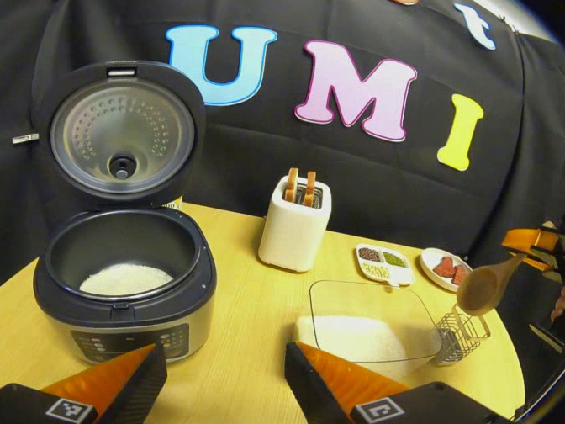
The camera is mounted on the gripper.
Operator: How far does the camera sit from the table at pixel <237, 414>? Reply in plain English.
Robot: 25.1 centimeters from the camera.
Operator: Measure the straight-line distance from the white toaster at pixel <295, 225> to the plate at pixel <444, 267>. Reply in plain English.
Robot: Best guess: 51.7 centimeters.
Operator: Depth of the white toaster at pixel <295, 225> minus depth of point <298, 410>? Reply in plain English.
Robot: The gap is 25.8 centimeters.
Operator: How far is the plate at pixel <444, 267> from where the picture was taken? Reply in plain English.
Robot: Roughly 68.8 centimeters from the viewpoint.
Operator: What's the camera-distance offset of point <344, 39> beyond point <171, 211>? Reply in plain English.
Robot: Point <344, 39> is farther by 23.0 centimeters.
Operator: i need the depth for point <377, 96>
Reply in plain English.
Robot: Point <377, 96> sits about 71.8 centimeters away.
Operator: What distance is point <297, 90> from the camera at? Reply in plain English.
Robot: It's roughly 71.6 centimeters from the lens.
